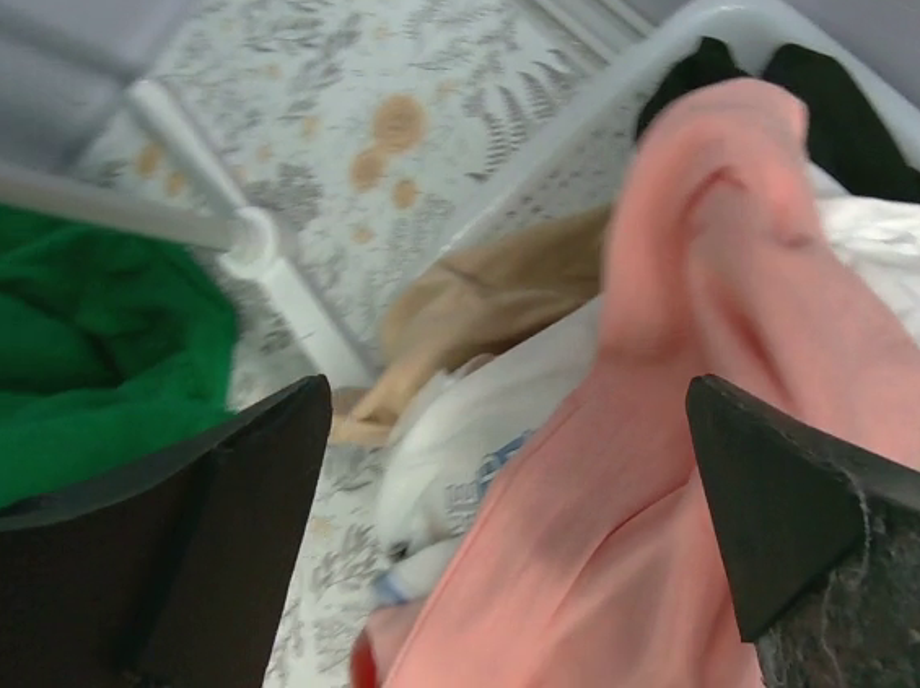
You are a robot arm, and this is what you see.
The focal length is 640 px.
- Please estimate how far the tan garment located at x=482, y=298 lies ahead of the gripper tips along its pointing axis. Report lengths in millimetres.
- 124 mm.
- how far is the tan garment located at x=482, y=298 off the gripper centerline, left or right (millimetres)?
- Left by 14 mm.
